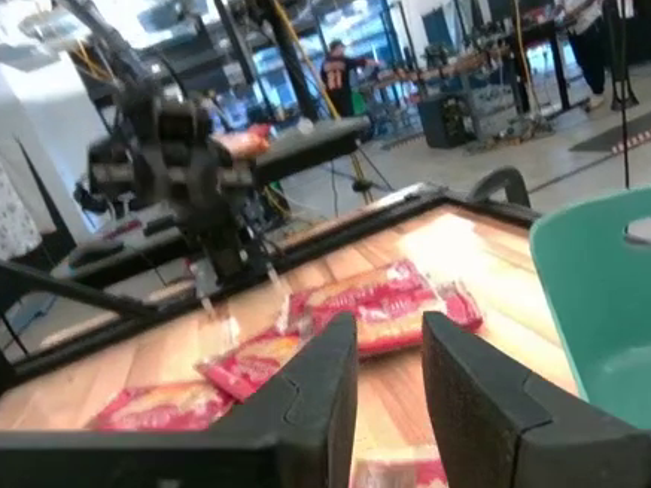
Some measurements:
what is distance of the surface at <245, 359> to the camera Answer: Around 503 millimeters.
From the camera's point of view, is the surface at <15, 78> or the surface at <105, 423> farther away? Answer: The surface at <15, 78> is deeper.
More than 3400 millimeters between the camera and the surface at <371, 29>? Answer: yes
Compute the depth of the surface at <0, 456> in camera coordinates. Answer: It's 36 millimeters away.
